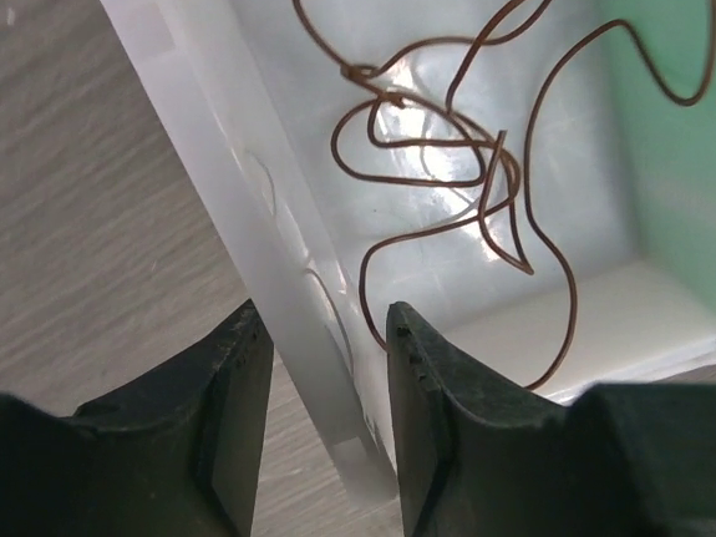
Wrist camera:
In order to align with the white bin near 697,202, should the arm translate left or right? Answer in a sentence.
For alignment with the white bin near 697,202, the direction of travel is right.
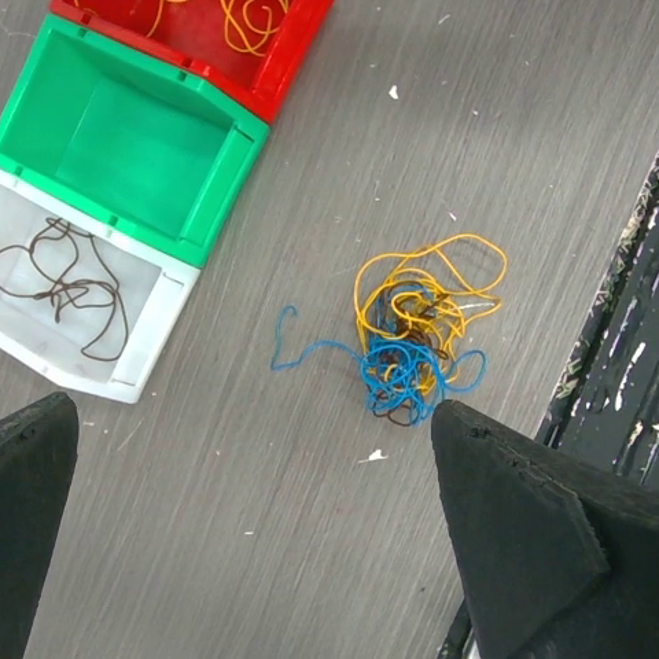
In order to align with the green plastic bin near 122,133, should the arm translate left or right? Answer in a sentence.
For alignment with the green plastic bin near 122,133, the direction of travel is left.
